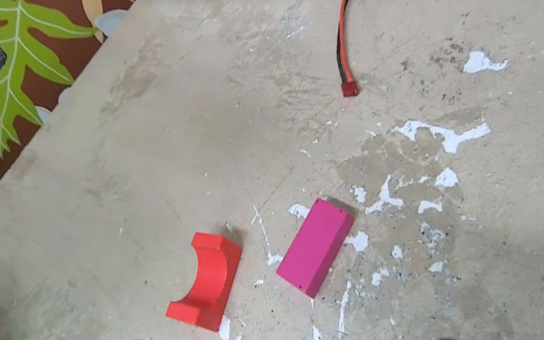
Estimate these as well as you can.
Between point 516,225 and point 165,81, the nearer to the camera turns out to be point 516,225.
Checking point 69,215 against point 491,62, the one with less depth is point 491,62.
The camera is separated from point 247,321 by 31.4 cm.
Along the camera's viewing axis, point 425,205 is 28.4 cm out.
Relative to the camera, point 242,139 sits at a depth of 40.2 cm.
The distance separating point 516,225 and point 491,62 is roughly 12.6 cm.
